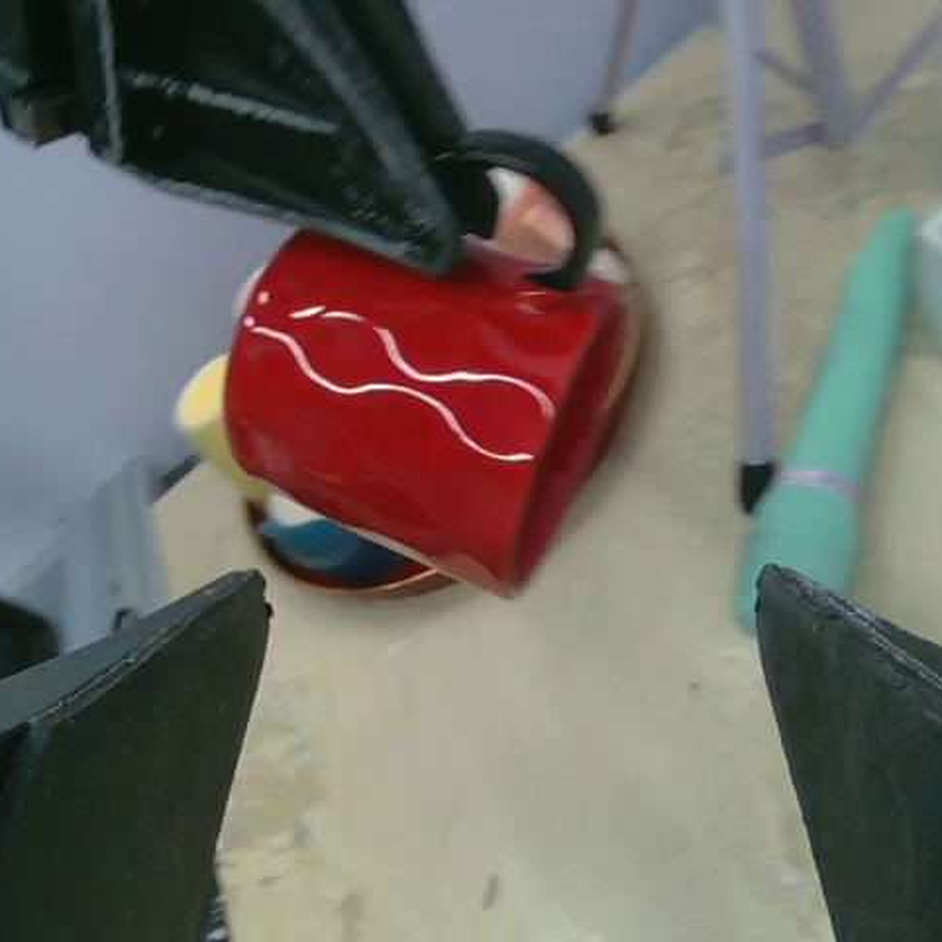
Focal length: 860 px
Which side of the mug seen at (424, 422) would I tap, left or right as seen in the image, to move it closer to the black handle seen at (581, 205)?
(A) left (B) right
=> A
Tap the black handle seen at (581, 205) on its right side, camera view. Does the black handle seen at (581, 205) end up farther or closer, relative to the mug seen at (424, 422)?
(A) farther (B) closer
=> B
